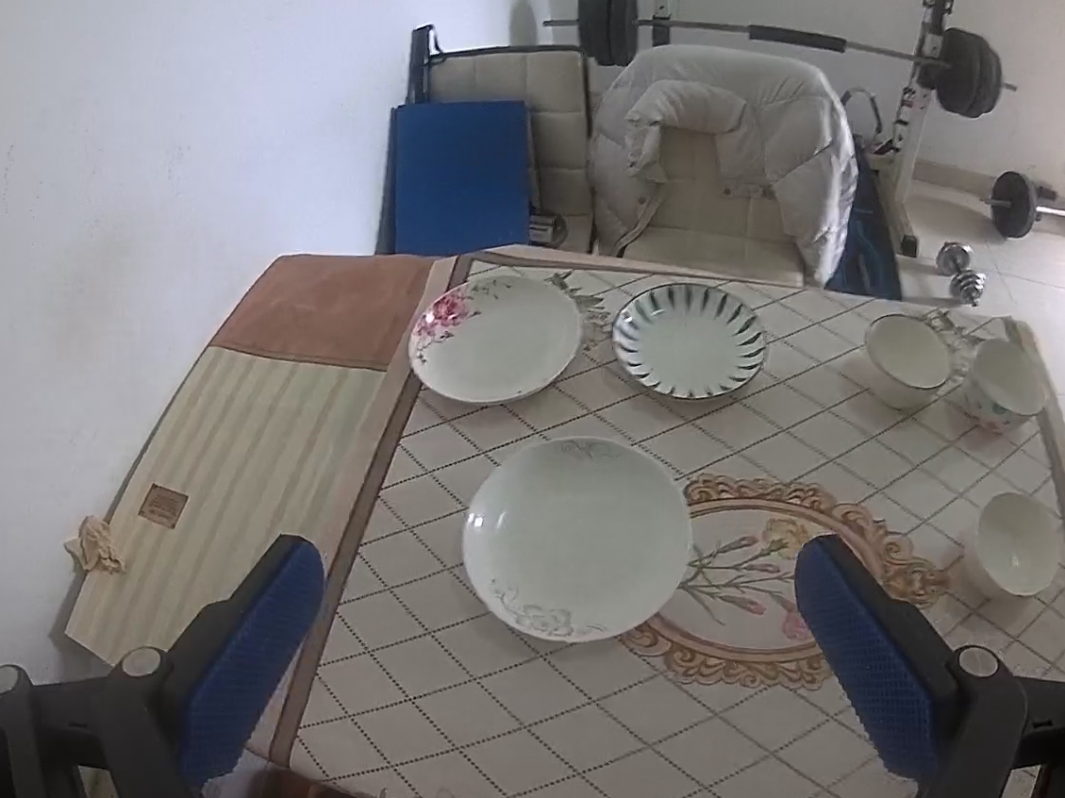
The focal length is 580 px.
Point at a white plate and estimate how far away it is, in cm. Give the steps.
Pixel: (576, 535)
Edges: (463, 540), (691, 540)
Size in the image = 691 - 463 = 228 px
True size ≈ 21.4 cm
Distance = focal length * true size / size in the image = 580 * 21.4 / 228 = 54.4 cm
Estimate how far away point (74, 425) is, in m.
0.526
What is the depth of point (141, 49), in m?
0.509
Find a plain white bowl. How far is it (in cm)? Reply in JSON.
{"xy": [1016, 552], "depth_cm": 44.3}
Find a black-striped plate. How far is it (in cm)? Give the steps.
Pixel: (686, 339)
Edges: (613, 340), (765, 340)
Size in the image = 765 - 613 = 152 px
True size ≈ 18.6 cm
Distance = focal length * true size / size in the image = 580 * 18.6 / 152 = 71.0 cm
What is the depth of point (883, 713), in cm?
7.7
